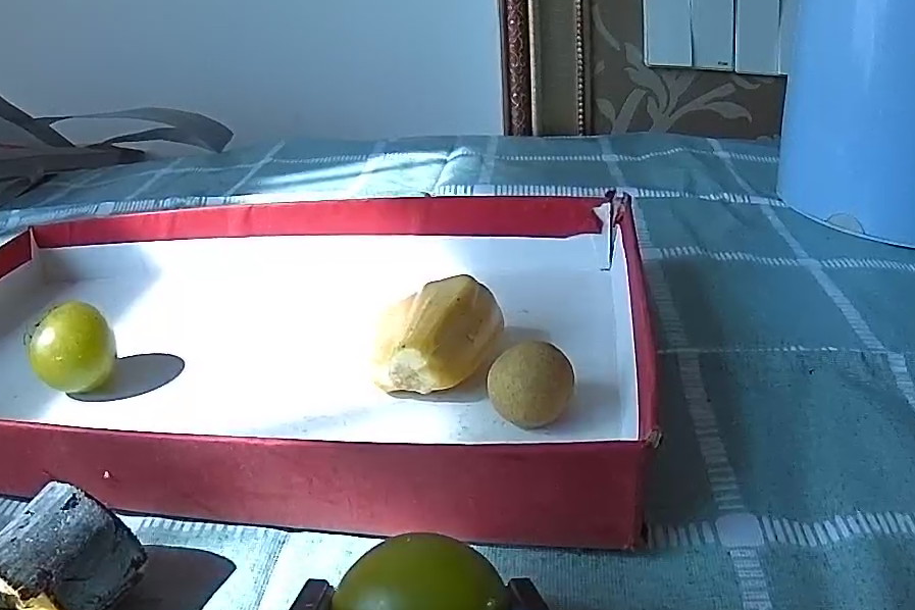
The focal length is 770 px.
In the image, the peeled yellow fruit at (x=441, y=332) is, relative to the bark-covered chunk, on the right.
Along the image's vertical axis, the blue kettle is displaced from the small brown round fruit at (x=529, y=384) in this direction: up.
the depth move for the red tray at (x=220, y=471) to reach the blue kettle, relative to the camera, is farther
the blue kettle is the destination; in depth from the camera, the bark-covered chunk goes farther
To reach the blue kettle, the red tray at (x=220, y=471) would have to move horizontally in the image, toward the right.
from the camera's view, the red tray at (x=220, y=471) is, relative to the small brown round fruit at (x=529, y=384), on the left.
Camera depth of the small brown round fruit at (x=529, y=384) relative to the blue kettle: closer.
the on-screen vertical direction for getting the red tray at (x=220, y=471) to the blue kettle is up
